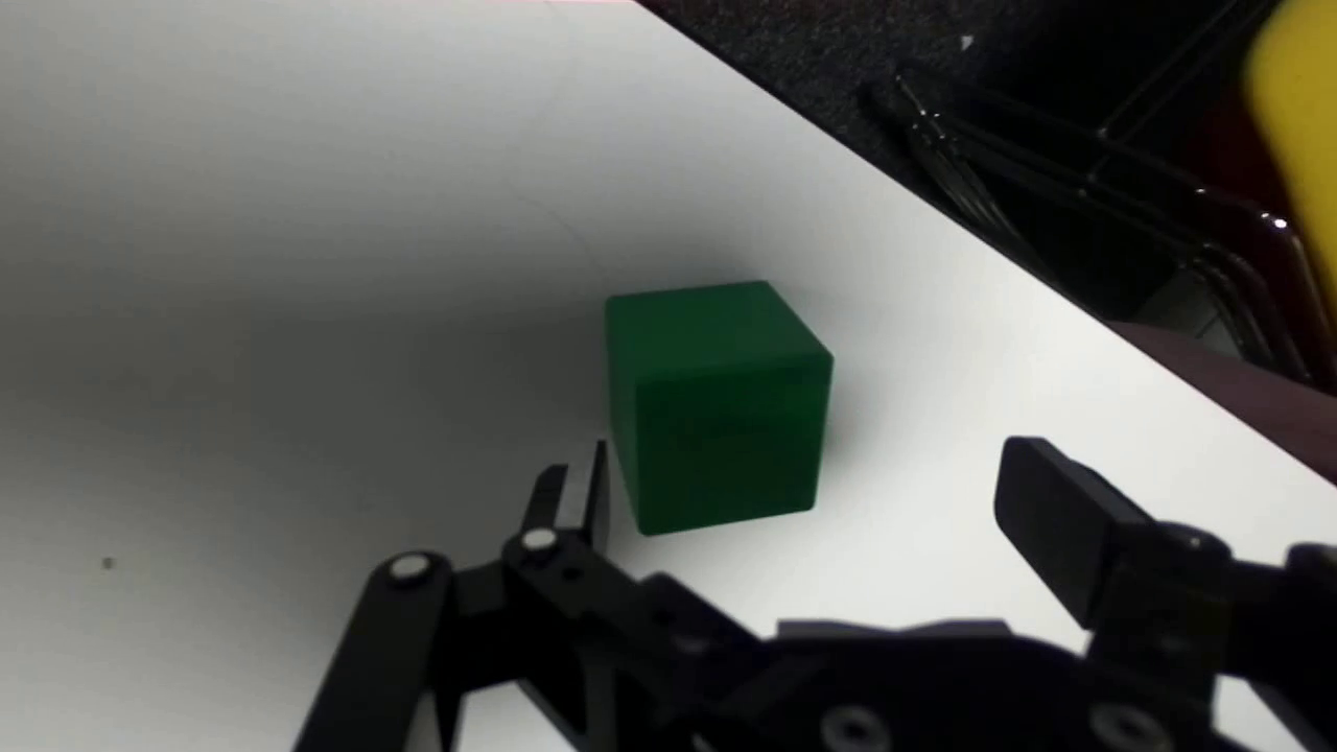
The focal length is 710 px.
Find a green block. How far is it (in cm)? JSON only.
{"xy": [728, 418], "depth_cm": 17.7}
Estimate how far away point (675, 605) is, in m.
0.10
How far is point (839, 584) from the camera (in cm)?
29.5
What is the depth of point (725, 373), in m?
0.17
